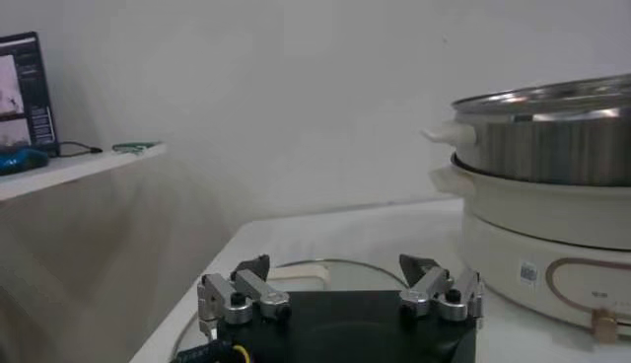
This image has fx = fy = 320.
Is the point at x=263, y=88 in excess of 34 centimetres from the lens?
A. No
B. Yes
B. Yes
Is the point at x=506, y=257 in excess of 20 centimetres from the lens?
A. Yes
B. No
A. Yes
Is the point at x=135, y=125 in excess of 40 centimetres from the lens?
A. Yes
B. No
A. Yes
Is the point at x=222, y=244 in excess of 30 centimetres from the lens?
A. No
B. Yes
B. Yes
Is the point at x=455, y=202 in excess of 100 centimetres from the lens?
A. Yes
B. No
B. No
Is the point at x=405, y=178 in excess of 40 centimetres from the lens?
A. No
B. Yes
B. Yes
